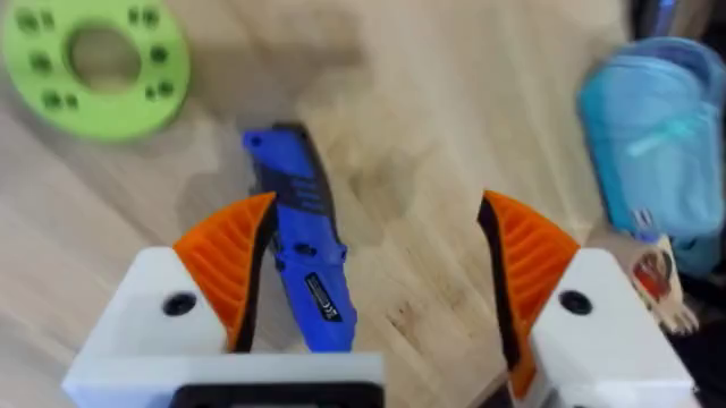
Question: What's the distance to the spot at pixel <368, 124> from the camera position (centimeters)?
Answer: 33.8 cm.

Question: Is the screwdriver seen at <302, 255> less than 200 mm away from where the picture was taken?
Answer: Nope.

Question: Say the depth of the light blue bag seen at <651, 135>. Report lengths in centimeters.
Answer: 38.3 cm.

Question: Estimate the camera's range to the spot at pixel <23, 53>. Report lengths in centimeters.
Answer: 22.0 cm.

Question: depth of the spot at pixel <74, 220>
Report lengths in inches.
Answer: 10.7 in.

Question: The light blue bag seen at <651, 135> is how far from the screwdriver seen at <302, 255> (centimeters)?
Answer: 33.5 cm.

